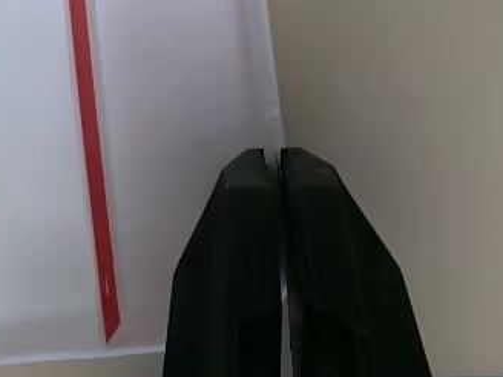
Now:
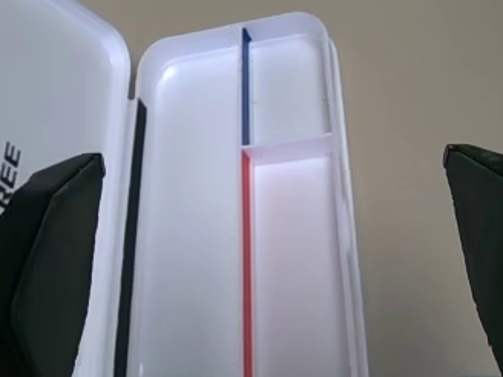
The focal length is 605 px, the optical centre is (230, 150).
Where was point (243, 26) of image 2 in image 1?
out of view
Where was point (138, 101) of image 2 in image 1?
out of view
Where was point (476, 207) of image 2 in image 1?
on the gripper
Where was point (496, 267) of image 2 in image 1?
on the gripper
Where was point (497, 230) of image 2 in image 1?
on the gripper
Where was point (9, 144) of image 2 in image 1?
out of view
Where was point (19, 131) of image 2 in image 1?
out of view
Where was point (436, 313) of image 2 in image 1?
out of view
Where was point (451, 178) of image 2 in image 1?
on the gripper
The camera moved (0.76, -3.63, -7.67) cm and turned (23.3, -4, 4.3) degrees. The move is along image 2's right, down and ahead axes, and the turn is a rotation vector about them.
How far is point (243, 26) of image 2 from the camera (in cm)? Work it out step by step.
Same point in image 1: out of view, so can't triangulate
Depth ≈ 26.4 cm
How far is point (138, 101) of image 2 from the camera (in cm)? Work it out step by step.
Same point in image 1: out of view, so can't triangulate
Depth ≈ 26.1 cm
